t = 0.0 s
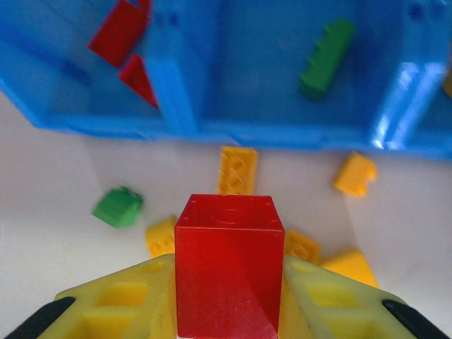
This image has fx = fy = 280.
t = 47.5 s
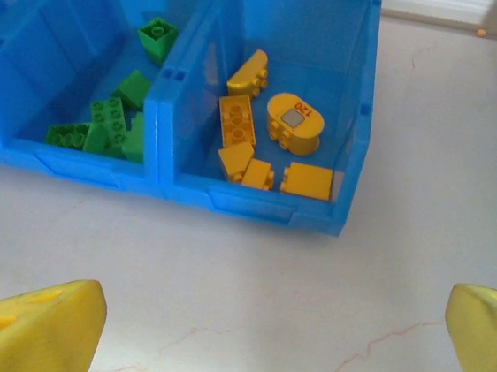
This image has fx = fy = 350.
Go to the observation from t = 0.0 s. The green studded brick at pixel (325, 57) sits 235 mm from the camera.
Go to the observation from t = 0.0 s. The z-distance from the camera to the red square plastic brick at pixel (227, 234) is 79 mm.
